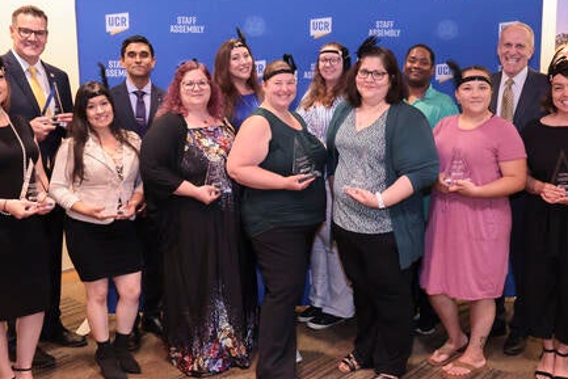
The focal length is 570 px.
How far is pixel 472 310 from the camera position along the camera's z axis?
3.08m

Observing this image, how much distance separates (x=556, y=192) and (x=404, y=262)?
81cm

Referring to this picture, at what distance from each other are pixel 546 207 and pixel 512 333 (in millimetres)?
970

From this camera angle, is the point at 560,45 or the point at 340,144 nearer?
the point at 340,144

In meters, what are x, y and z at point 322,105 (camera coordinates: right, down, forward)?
(0.23, -0.51, 3.46)

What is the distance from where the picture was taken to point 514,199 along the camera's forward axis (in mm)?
3450

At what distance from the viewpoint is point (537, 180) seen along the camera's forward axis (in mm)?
2836

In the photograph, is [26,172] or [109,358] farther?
[109,358]

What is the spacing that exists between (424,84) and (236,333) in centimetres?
187

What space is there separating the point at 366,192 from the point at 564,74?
45.3 inches

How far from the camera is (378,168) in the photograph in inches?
106

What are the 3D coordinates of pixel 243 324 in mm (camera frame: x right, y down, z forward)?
(-219, 733, 3143)

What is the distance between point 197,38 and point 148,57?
1.79ft

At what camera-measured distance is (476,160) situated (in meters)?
2.77

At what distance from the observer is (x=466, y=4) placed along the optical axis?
4055 millimetres

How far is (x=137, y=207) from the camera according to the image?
3.01 meters

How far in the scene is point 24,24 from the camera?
3.15m

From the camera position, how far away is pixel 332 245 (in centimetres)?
359

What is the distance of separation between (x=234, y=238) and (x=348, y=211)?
0.63 meters

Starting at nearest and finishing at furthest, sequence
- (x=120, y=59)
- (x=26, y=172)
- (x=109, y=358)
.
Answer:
1. (x=26, y=172)
2. (x=109, y=358)
3. (x=120, y=59)

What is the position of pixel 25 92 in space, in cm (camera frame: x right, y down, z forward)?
(-142, -54, 320)

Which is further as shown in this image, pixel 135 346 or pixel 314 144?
pixel 135 346

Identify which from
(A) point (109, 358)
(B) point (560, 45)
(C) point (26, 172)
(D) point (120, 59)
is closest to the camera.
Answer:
(C) point (26, 172)
